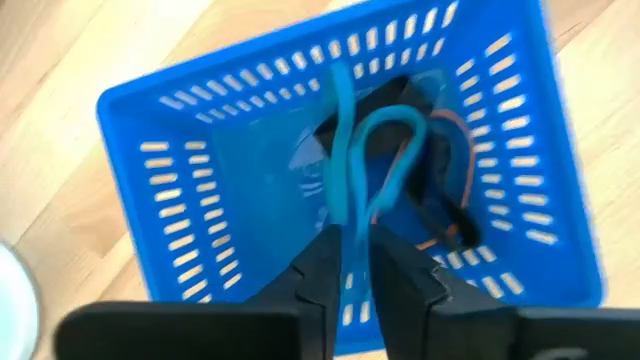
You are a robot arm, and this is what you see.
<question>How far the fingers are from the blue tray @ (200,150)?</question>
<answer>~95 mm</answer>
